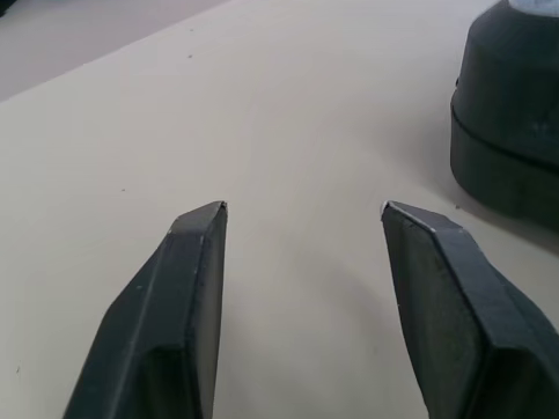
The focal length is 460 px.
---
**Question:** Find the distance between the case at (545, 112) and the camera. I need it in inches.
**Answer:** Around 5.1 in

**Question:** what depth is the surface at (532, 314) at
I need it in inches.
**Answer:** Around 2.5 in

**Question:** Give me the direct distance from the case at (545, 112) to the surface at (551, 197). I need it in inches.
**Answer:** Around 1.0 in

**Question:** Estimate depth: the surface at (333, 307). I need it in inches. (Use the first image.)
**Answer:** Around 4.8 in

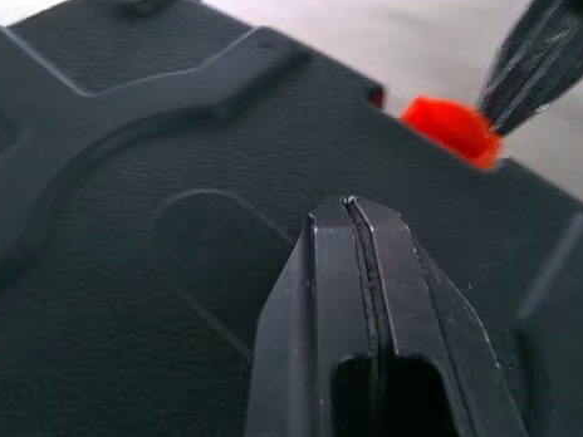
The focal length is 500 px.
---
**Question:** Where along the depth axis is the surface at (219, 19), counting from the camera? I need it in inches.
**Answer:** Around 5.1 in

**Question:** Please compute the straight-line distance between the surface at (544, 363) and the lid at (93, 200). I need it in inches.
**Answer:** Around 3.6 in

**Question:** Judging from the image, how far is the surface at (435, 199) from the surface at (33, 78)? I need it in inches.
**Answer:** Around 3.7 in

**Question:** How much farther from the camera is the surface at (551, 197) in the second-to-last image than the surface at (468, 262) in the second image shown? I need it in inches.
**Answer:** 1.4 in

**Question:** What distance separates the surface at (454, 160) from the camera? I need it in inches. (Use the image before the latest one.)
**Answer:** Around 6.2 in

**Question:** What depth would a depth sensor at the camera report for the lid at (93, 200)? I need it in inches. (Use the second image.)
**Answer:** Around 3.9 in

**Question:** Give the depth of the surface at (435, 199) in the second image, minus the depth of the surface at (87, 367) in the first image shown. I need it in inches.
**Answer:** 1.8 in

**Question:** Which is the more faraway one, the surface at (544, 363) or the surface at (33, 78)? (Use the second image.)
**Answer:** The surface at (33, 78)

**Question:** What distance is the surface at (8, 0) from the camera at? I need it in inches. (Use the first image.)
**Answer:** Around 16.4 in

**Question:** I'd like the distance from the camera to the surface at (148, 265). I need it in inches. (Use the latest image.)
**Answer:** Around 3.6 in

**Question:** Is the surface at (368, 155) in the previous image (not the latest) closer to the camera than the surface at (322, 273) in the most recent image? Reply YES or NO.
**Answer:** NO

